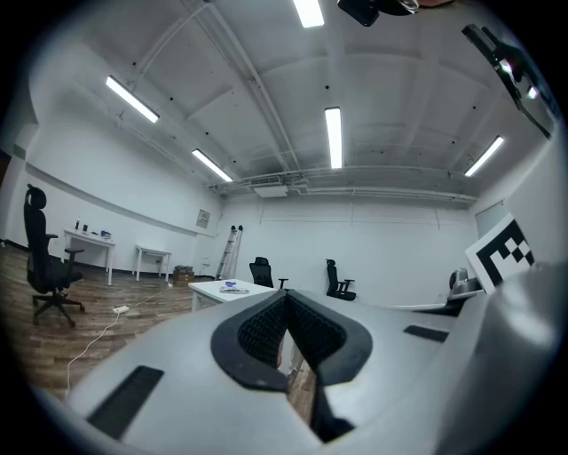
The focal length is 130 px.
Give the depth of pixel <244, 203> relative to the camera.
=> 171.8 in.
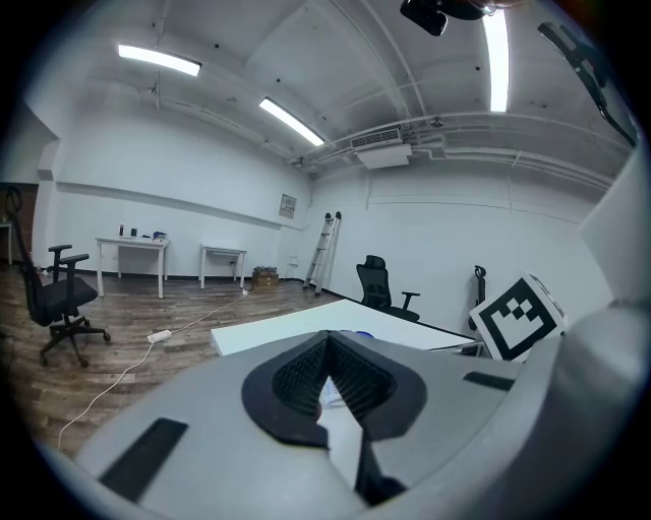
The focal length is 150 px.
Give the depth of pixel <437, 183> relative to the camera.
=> 83.1 in.
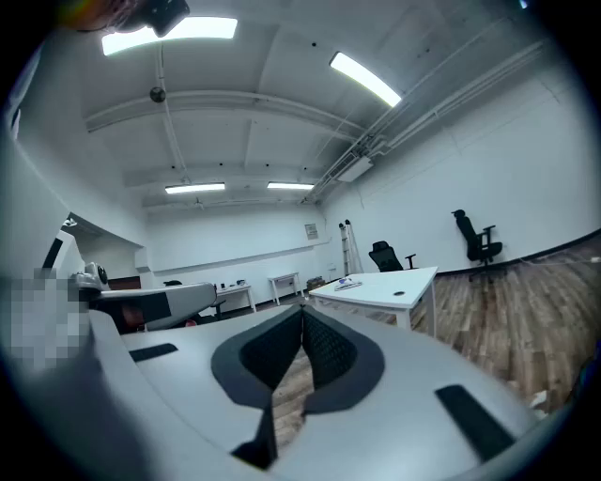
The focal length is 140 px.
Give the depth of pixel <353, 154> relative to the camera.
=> 103.3 in.
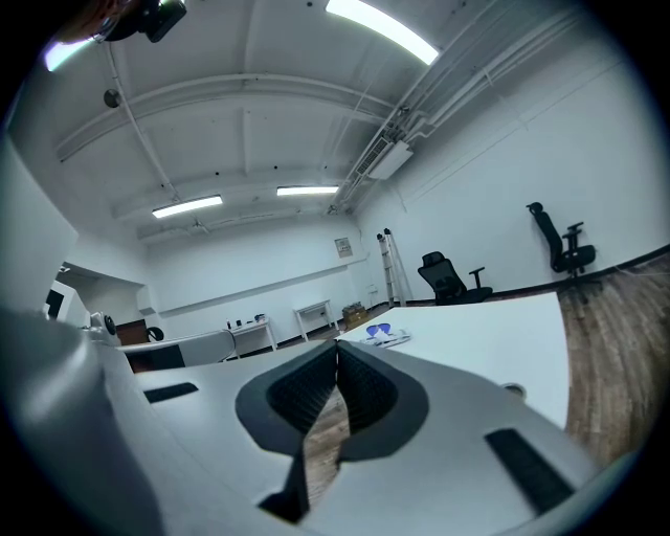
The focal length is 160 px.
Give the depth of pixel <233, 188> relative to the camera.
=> 90.3 in.
